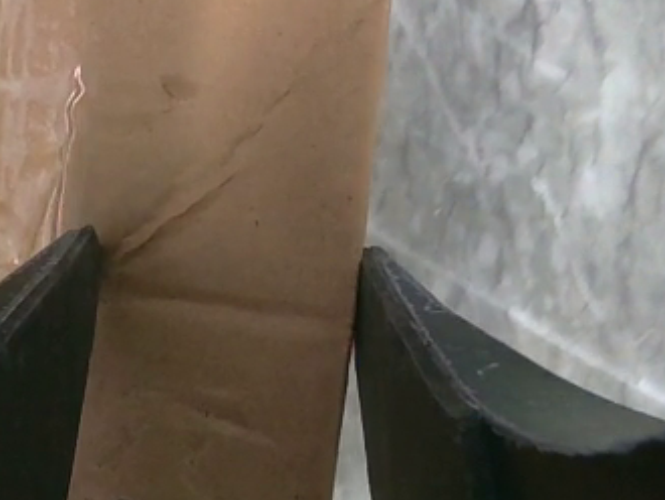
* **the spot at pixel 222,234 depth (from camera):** 14.3 centimeters
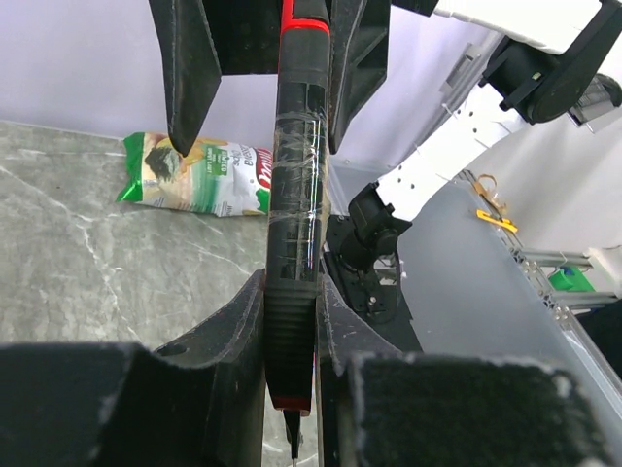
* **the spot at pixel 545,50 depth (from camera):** 37.9 centimeters
